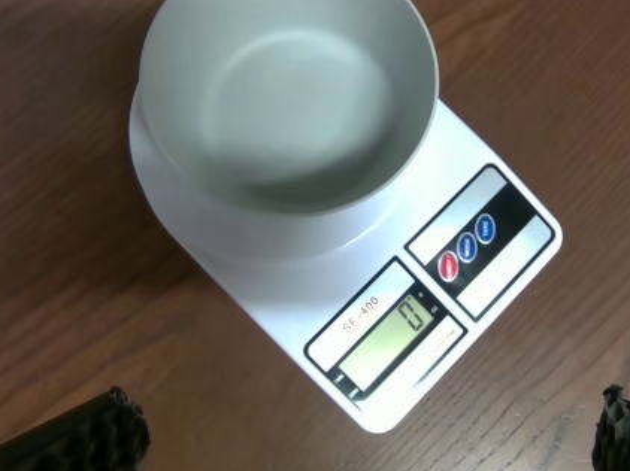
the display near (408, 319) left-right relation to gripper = right
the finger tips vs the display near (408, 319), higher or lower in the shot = lower
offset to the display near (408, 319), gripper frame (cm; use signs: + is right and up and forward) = [1.8, -6.7, 13.9]
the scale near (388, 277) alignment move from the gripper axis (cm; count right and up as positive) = [0.8, -4.8]
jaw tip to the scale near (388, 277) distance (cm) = 15.6
